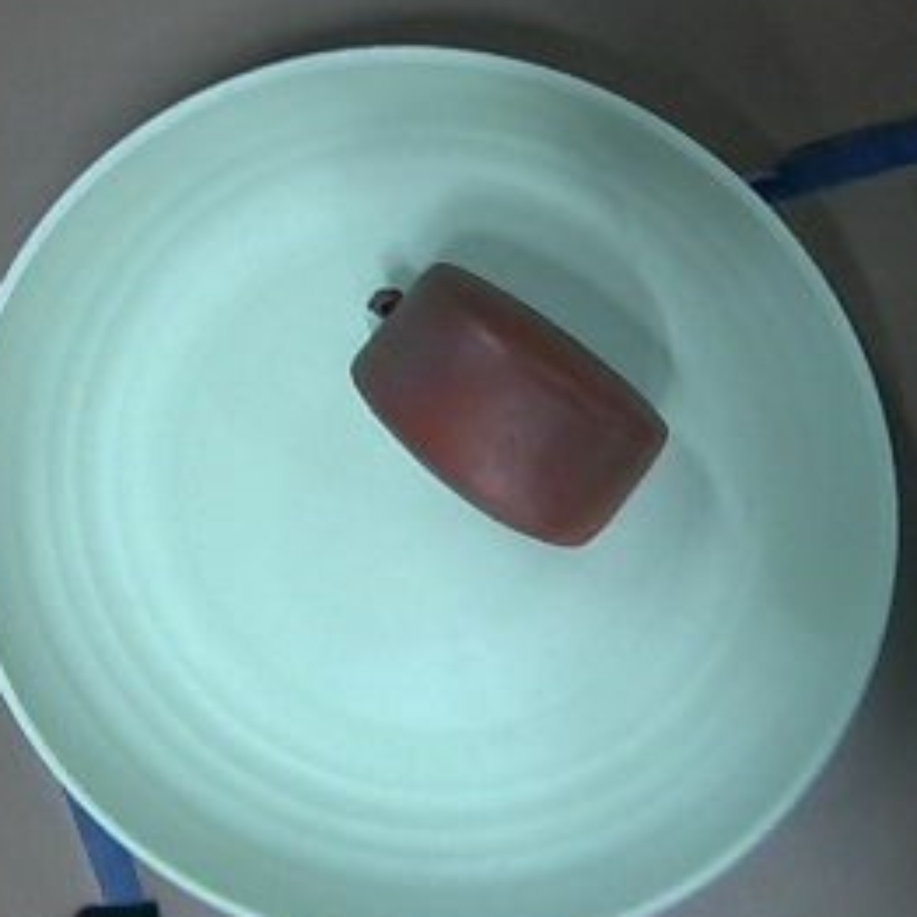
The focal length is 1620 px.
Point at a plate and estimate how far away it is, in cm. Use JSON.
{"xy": [386, 722], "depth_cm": 37.6}
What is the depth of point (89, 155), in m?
0.359
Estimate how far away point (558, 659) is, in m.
0.371
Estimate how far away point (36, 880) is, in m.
0.397
